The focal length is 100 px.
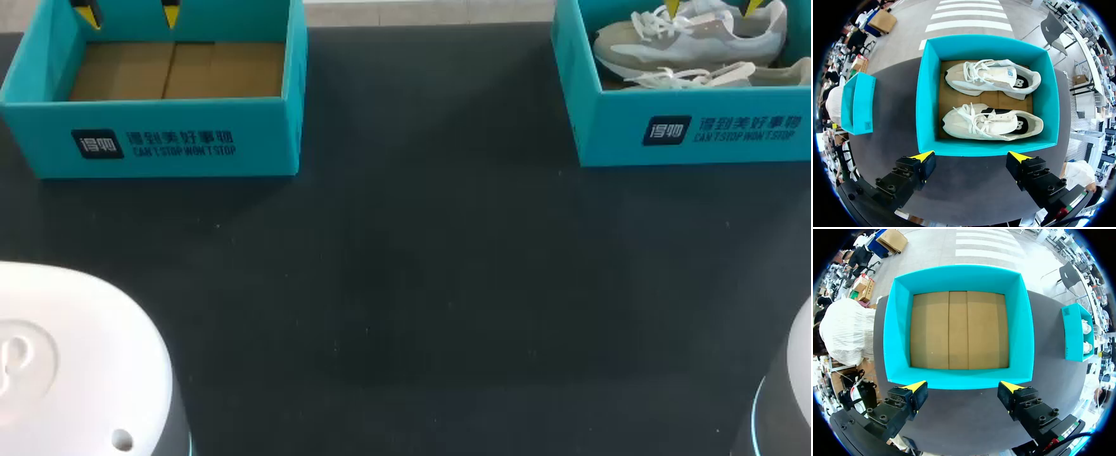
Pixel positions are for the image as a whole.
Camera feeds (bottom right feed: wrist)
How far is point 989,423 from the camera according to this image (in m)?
0.34

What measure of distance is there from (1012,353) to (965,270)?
29.4 cm

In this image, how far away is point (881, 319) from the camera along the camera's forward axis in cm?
33.4

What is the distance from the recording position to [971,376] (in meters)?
0.26

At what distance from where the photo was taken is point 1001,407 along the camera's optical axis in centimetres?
34.1

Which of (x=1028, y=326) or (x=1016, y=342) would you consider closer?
(x=1028, y=326)

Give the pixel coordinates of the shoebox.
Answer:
[1073,330]

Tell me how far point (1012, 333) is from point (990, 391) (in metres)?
0.23

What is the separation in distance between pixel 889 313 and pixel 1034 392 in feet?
1.06

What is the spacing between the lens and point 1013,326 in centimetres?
29.5

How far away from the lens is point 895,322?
0.24 meters

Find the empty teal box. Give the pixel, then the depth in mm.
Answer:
[898,323], 259 mm

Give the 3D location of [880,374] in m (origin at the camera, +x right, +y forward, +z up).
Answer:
(-0.395, 0.335, -0.142)

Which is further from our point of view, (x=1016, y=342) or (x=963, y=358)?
(x=963, y=358)

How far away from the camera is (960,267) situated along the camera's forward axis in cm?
20.8

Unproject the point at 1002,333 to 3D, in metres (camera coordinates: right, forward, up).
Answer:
(0.136, 0.334, 0.039)

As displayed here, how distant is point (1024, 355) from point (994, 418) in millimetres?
313

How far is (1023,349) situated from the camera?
24.1 cm

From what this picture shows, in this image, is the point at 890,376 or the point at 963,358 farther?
the point at 963,358
